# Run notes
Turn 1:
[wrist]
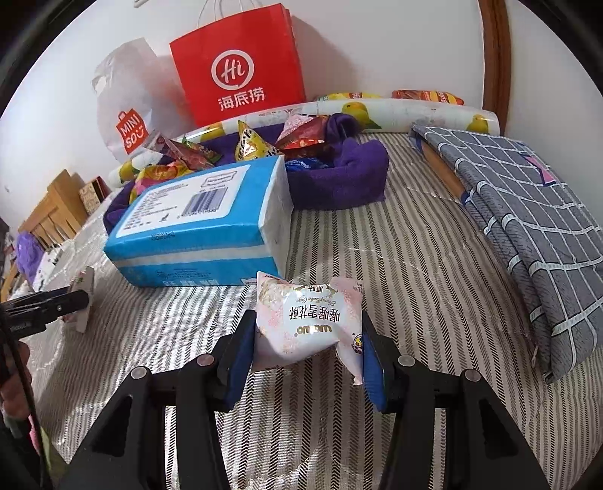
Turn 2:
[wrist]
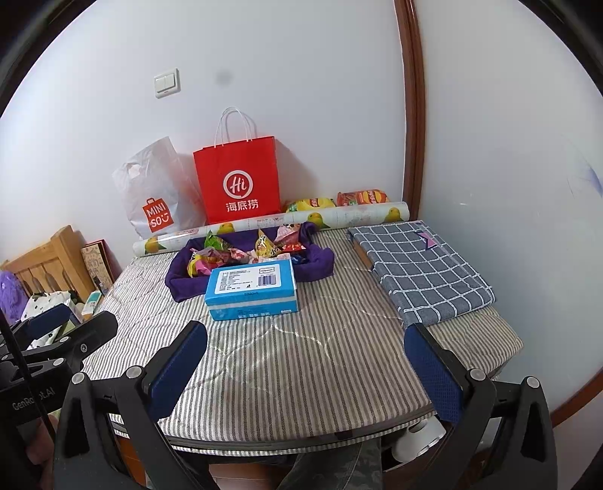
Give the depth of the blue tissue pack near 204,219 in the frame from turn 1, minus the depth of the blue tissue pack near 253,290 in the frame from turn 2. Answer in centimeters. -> -23.9 centimeters
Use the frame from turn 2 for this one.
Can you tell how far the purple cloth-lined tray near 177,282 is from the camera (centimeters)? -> 42.9 centimeters
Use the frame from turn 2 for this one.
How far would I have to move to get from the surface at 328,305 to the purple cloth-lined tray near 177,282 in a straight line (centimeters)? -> 31.1 centimeters
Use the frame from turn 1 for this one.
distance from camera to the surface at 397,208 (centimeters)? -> 19.9 centimeters
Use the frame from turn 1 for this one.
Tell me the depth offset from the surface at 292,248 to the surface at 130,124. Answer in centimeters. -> 15.3 centimeters
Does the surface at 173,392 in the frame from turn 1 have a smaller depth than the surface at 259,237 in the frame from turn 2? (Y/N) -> Y
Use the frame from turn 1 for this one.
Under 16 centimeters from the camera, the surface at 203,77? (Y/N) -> N
